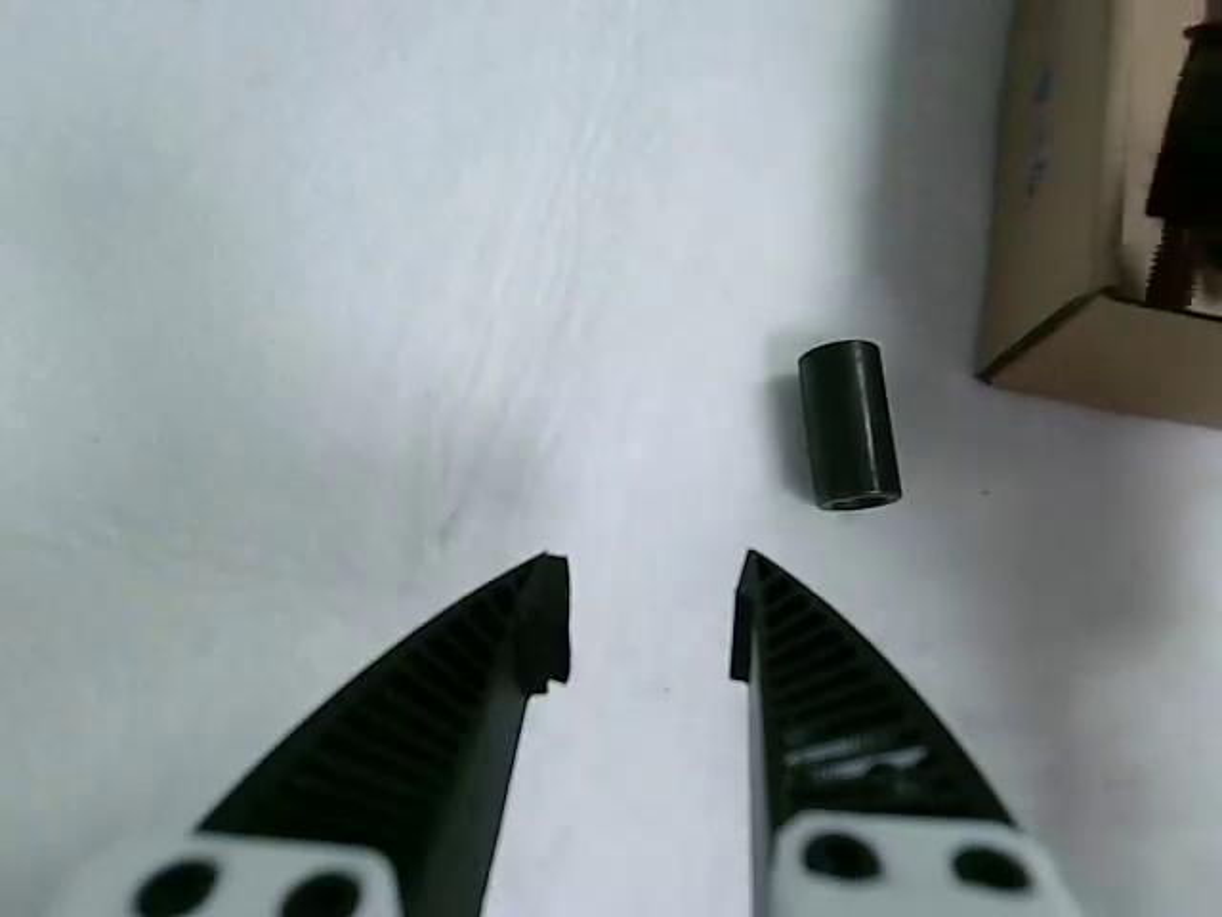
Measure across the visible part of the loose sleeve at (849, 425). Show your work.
Actual size: about 1.9 cm
Edge pixels: (802, 432), (891, 419)
Size in the image = sqrt((891 - 802)^2 + (432 - 419)^2) = 90 px
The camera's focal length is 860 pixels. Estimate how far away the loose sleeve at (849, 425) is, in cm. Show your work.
Distance from the camera = focal length * actual size / size in the image = 860 * 1.9 / 90 = 18.2 cm
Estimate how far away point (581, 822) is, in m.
0.178
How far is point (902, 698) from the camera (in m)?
0.098
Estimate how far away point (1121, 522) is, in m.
0.198
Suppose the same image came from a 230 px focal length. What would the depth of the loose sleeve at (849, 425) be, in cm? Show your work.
Distance from the camera = focal length * actual size / size in the image = 230 * 1.9 / 90 = 4.9 cm
